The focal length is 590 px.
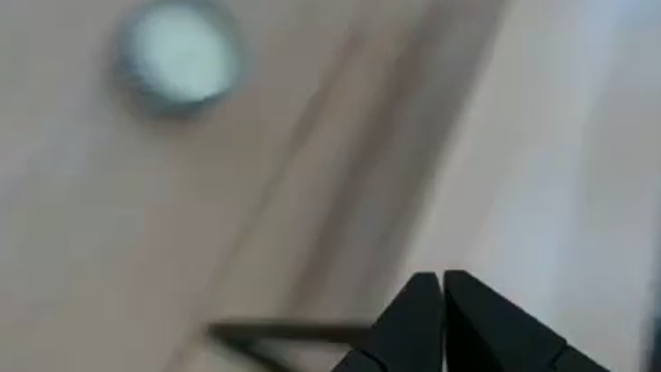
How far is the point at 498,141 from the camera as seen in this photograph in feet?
0.917

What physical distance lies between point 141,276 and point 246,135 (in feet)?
0.342

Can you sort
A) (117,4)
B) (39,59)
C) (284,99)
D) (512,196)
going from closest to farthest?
1. (512,196)
2. (39,59)
3. (117,4)
4. (284,99)

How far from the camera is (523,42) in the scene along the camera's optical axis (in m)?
0.305

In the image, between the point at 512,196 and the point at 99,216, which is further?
the point at 99,216

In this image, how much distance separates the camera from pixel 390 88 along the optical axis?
448mm

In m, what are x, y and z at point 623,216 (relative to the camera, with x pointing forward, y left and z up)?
(0.345, -0.179, -0.018)

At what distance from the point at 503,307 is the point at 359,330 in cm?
15.2

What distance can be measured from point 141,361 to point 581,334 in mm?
232

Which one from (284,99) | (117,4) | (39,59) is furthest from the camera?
(284,99)

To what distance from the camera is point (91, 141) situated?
315mm

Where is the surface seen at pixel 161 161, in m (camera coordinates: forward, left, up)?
(0.335, 0.093, 0.014)

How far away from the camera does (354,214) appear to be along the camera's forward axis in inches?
16.22

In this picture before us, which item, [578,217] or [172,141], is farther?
[172,141]

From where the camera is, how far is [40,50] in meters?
0.306

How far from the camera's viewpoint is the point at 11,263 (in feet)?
0.941

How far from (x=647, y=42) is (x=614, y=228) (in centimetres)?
15.5

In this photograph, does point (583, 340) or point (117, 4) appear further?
point (117, 4)

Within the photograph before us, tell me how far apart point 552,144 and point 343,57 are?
0.174m

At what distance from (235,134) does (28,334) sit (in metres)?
0.153

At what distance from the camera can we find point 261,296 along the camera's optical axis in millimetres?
362

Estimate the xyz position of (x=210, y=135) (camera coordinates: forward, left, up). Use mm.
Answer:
(354, 70, 29)

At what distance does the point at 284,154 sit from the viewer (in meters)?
0.384
